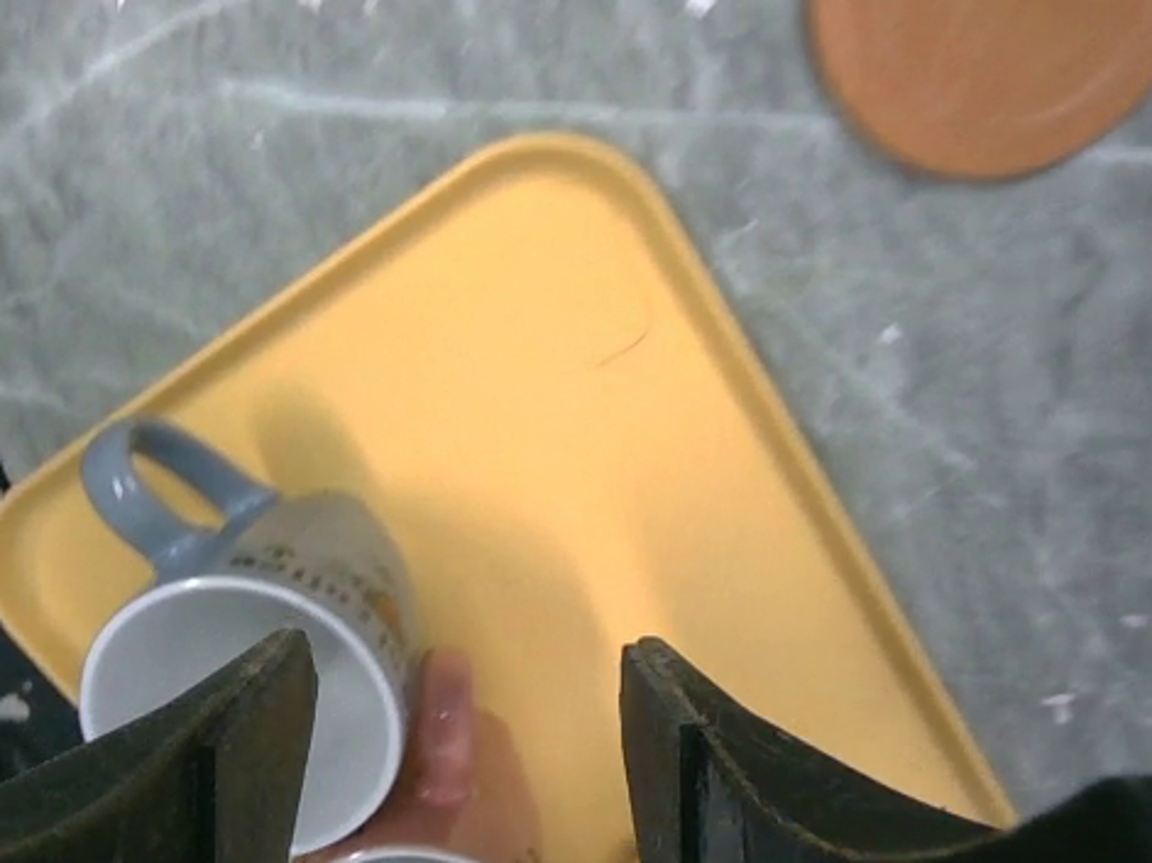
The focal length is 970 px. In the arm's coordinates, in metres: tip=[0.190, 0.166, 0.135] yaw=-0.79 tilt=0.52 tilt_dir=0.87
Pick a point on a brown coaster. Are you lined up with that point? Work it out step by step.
Brown coaster: pixel (982, 64)
Going straight down, the gripper lands at: (517, 432)
Error right in the image ≈ 0.111 m
Error up in the image ≈ 0.093 m
Image right, in the arm's axes = (cos(yaw), sin(yaw)) = (cos(-0.79), sin(-0.79)) = (0.704, -0.710)
Image up, in the arm's axes = (-sin(yaw), cos(yaw)) = (0.710, 0.704)
Move = error right · image right + error up · image up = 0.111 · (0.704, -0.710) + 0.093 · (0.710, 0.704) = (0.144, -0.013) m
Goal = tip + move = (0.190, 0.166) + (0.144, -0.013) = (0.334, 0.153) m
Length of the move = √(0.144² + (-0.013)²) = 0.145 m
Lined up (within 0.02 m)? 0.145 ≥ 0.02, so no
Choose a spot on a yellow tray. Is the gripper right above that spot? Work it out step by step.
Yellow tray: pixel (519, 363)
Going straight down, the gripper lands at: (517, 432)
Error right in the image ≈ 0.001 m
Error up in the image ≈ 0.019 m
Image right, in the arm's axes = (cos(yaw), sin(yaw)) = (cos(-0.79), sin(-0.79)) = (0.704, -0.710)
Image up, in the arm's axes = (-sin(yaw), cos(yaw)) = (0.710, 0.704)
Move = error right · image right + error up · image up = 0.001 · (0.704, -0.710) + 0.019 · (0.710, 0.704) = (0.014, 0.013) m
Goal = tip + move = (0.190, 0.166) + (0.014, 0.013) = (0.204, 0.179) m
Length of the move = √(0.014² + 0.013²) = 0.019 m
Lined up (within 0.02 m)? 0.019 < 0.02, so yes
